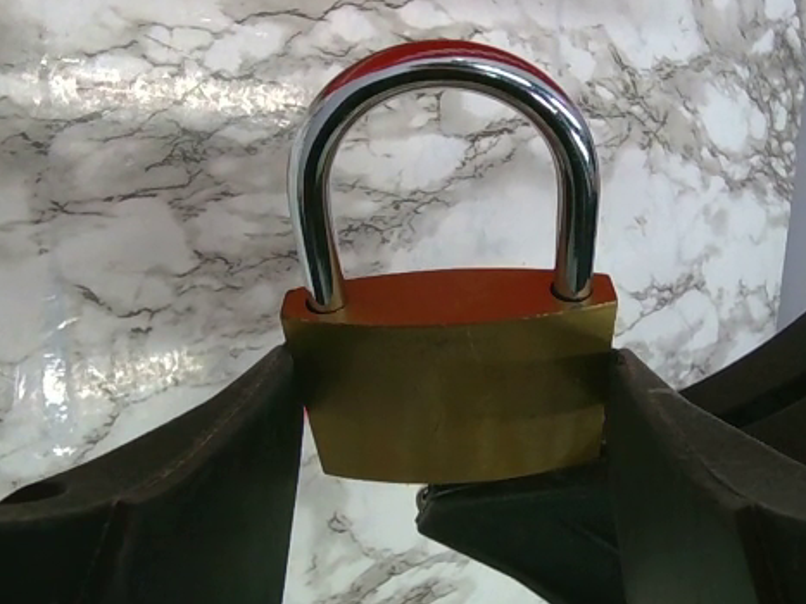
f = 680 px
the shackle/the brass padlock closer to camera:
the shackle
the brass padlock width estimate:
56 mm
